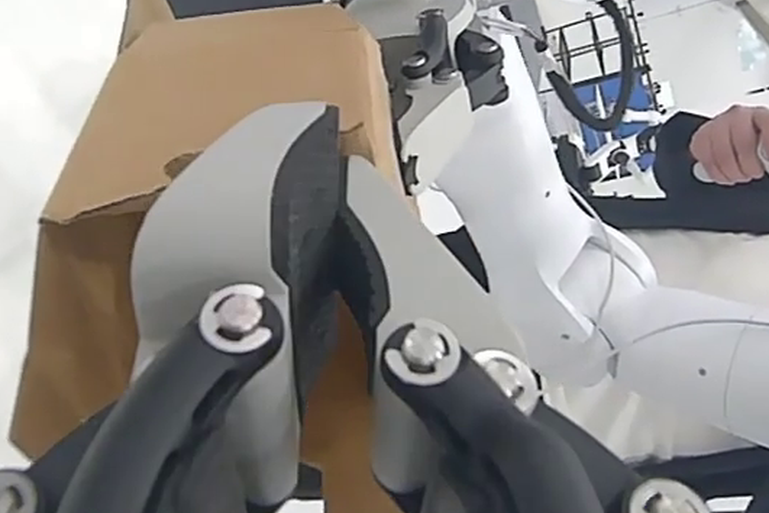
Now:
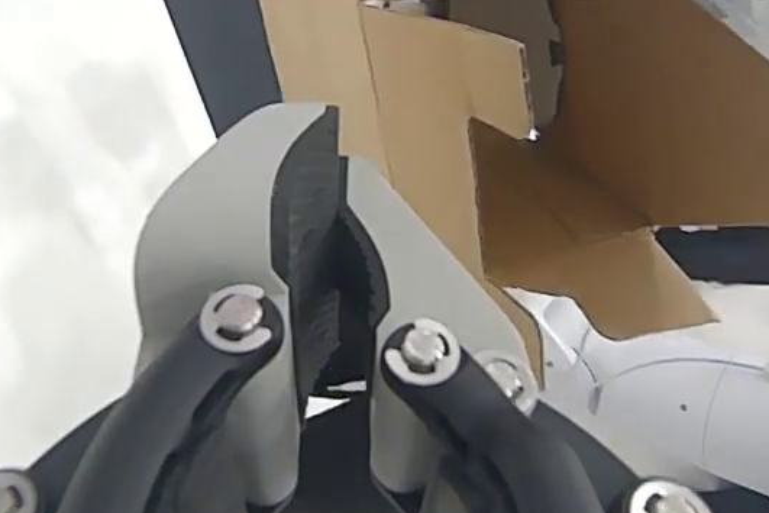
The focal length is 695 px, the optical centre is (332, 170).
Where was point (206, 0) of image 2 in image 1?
out of view
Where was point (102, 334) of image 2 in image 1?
hidden
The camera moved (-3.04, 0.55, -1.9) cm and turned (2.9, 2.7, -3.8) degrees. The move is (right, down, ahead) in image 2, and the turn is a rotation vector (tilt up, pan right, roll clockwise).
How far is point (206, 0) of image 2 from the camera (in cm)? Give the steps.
Match in image 1: out of view, so can't triangulate
Estimated depth ≈ 121.9 cm
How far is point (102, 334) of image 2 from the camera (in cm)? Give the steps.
Match in image 1: hidden, so can't triangulate
Estimated depth ≈ 51.1 cm
